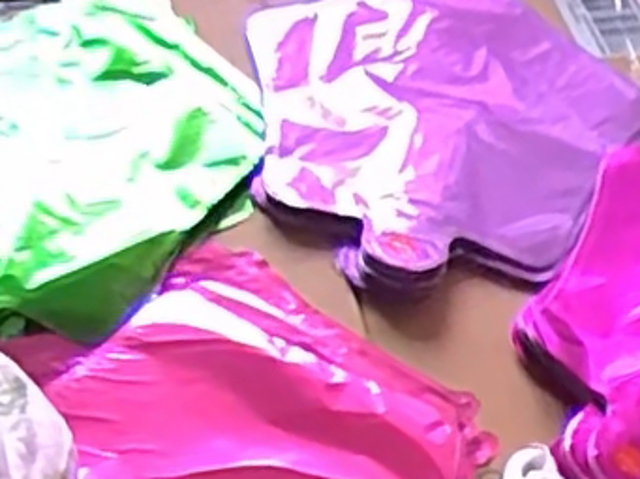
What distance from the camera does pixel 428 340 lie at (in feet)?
1.83

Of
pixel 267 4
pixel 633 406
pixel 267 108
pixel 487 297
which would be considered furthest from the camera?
pixel 267 4

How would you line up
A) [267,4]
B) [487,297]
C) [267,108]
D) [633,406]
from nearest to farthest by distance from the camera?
1. [633,406]
2. [487,297]
3. [267,108]
4. [267,4]

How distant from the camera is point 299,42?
68.3cm

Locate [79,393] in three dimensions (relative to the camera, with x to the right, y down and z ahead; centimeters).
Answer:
(-11.6, 7.4, 51.0)

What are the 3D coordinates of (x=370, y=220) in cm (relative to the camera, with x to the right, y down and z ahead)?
(2.7, -1.0, 57.9)

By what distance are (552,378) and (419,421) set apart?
0.242 feet

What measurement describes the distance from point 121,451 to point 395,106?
27.6 centimetres

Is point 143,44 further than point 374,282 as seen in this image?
Yes

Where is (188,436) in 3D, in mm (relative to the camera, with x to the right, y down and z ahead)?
(-62, 92, 499)

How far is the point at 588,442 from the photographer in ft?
1.66

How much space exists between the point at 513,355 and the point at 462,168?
0.12 meters

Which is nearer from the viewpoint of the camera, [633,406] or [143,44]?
[633,406]

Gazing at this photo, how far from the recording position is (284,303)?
0.56 m

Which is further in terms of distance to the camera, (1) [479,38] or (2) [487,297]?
(1) [479,38]

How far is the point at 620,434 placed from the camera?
0.50m

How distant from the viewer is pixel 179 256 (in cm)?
56.8

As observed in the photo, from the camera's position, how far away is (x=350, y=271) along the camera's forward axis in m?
0.57

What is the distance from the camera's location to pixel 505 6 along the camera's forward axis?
715 mm

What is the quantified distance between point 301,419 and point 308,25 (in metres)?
0.29

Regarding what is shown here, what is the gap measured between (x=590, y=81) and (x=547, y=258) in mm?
146

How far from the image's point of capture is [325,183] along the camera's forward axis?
596 millimetres

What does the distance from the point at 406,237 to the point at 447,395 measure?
9.1 centimetres
